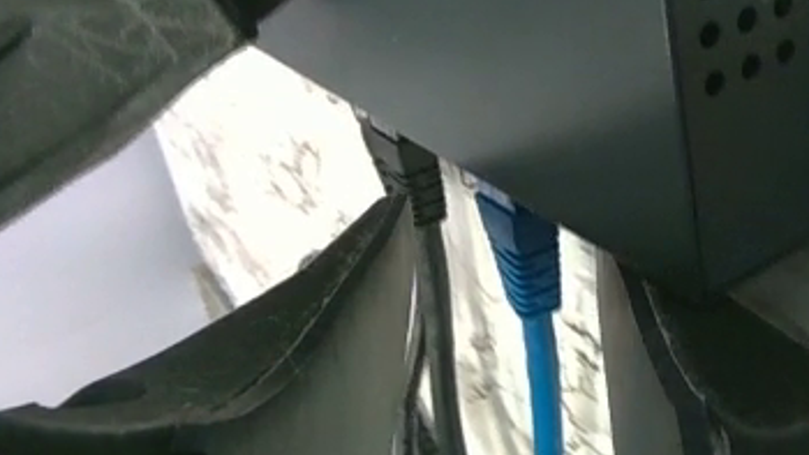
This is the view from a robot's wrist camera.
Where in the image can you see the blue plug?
(516, 241)
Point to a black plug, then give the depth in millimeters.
(410, 174), 187 mm
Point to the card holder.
I don't see any card holder in this image.
